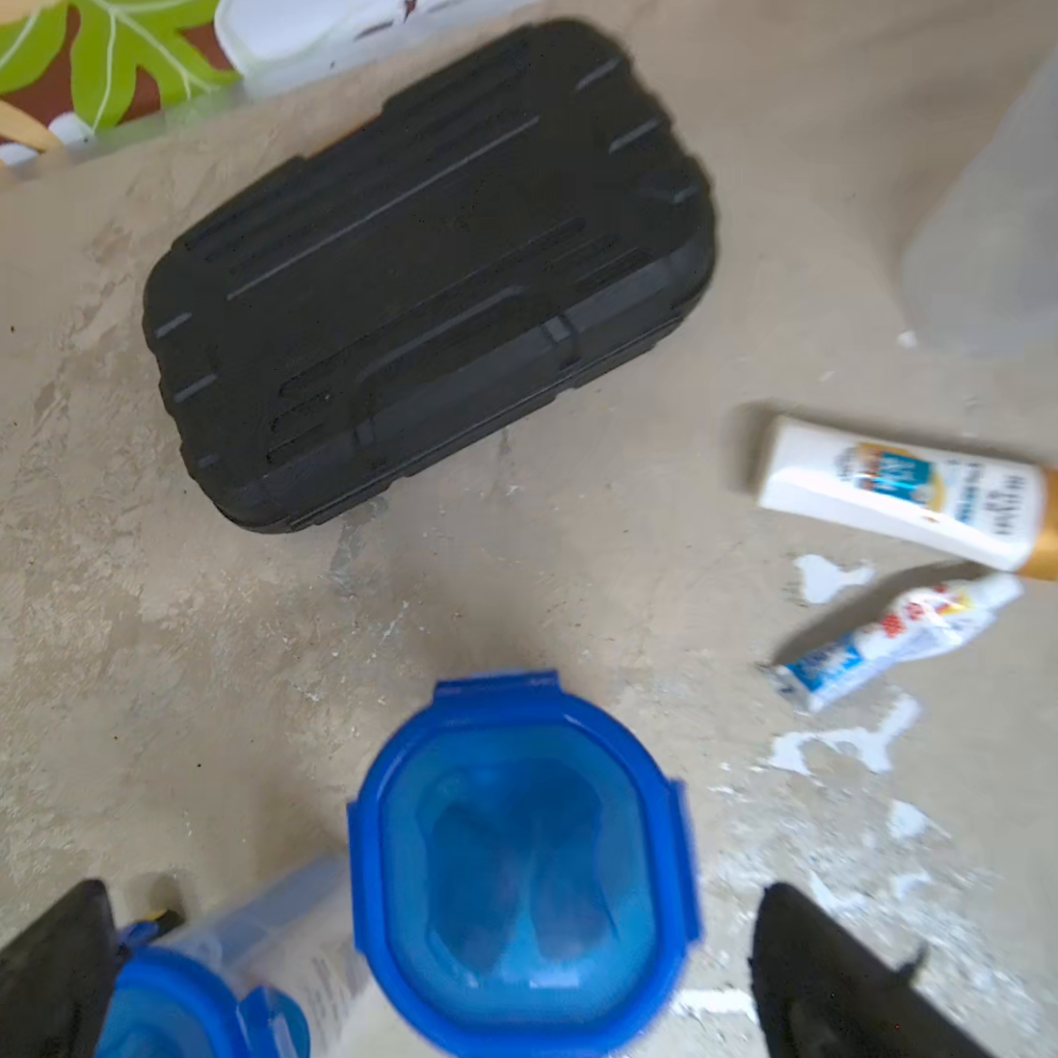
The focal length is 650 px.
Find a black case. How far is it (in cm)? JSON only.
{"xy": [435, 276], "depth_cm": 27.2}
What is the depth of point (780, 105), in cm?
32.5
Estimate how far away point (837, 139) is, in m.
0.32
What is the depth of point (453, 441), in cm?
29.7
